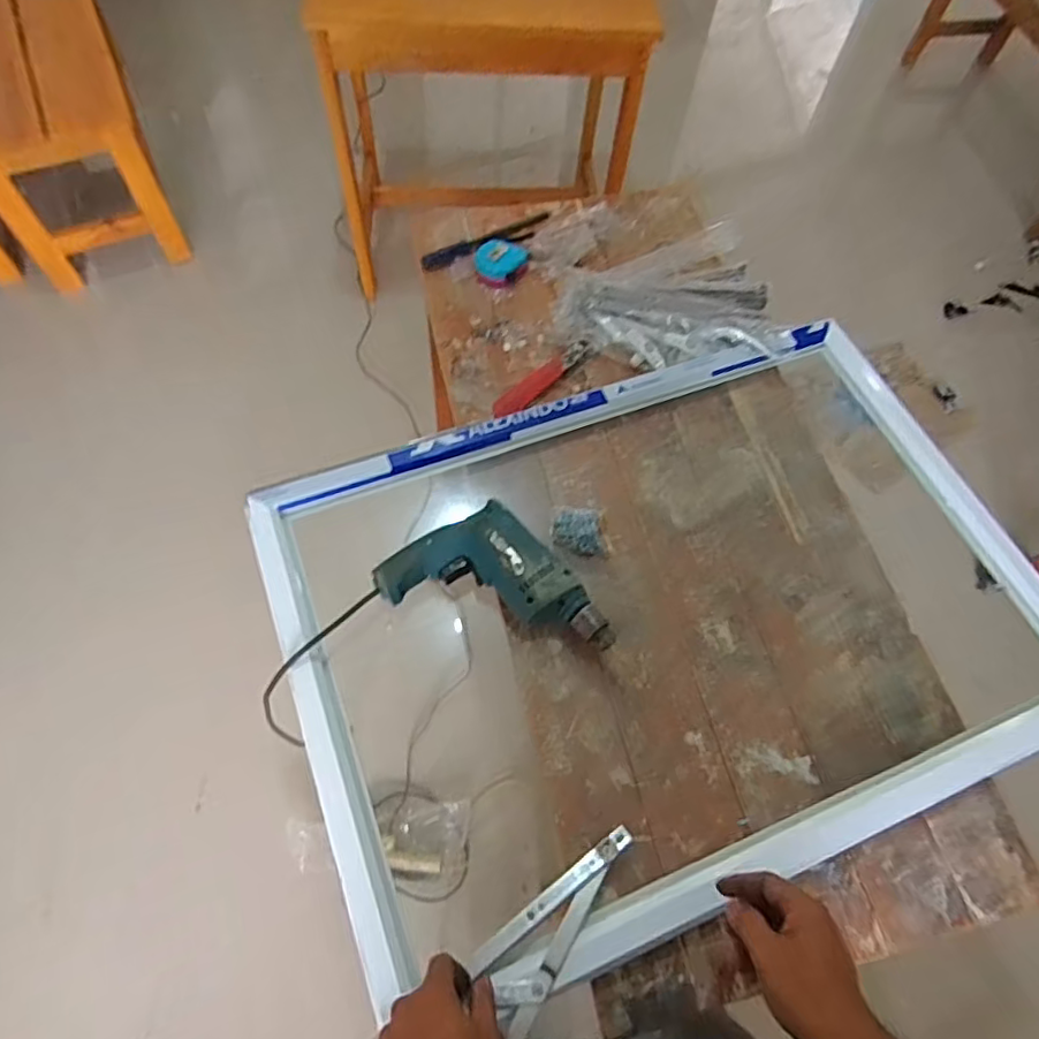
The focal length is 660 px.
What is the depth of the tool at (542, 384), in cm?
90.2
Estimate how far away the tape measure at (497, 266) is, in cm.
99.9
